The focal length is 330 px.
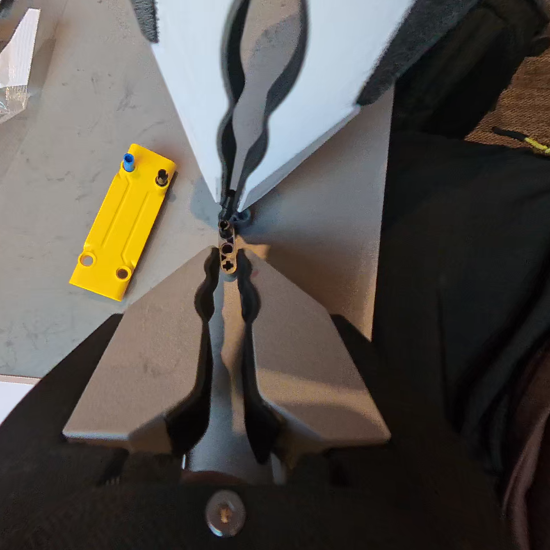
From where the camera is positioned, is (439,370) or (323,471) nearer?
(323,471)

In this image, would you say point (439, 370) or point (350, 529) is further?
point (439, 370)

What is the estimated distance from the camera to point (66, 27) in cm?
18.8

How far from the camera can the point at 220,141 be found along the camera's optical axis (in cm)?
11.2

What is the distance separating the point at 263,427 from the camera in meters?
0.07

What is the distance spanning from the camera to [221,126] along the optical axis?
0.11m

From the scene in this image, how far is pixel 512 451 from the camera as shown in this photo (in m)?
0.22

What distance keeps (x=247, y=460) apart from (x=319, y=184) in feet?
0.42

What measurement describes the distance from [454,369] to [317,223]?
161 millimetres

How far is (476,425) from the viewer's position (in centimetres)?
23.2

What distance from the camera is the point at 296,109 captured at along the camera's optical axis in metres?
0.10

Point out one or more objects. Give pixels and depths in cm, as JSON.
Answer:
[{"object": "black peg", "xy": [163, 176], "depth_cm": 14.7}, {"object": "yellow plate", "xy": [123, 221], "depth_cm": 14.4}, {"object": "grey table", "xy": [5, 272], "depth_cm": 14.8}, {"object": "blue pin", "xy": [128, 162], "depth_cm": 14.1}, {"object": "small tan beam", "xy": [227, 259], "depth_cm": 14.6}]

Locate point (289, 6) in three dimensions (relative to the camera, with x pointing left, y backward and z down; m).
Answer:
(-0.006, -0.193, -0.151)

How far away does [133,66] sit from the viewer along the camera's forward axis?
0.18 m

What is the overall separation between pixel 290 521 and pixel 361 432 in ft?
0.08

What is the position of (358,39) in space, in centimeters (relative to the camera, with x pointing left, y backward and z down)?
(-1.9, -8.6, -5.7)

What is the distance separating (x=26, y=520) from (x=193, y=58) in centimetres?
11.1
